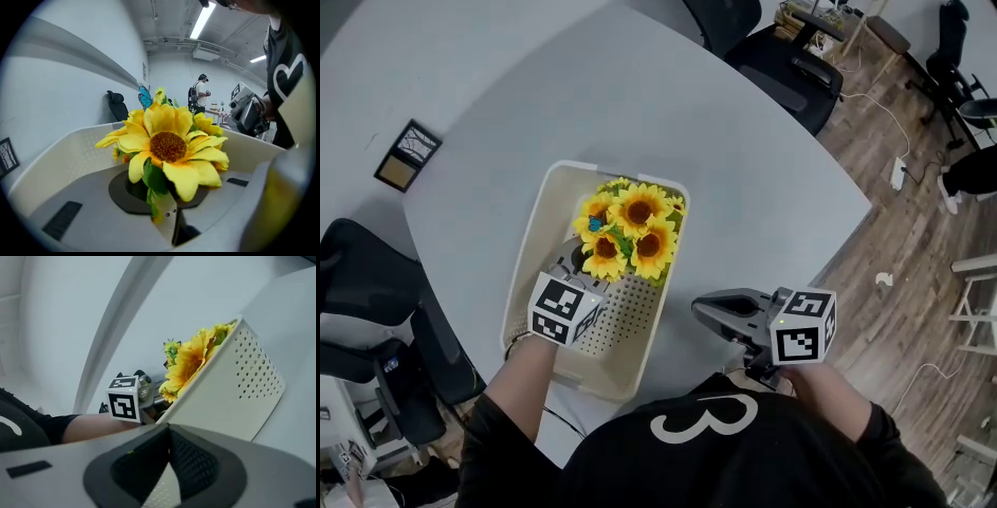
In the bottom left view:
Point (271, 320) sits 11.7 inches from the camera.
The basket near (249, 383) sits 6.0 inches from the camera.
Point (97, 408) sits 71.9 inches from the camera.
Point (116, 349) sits 45.1 inches from the camera.
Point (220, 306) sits 27.1 inches from the camera.
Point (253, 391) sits 6.1 inches from the camera.
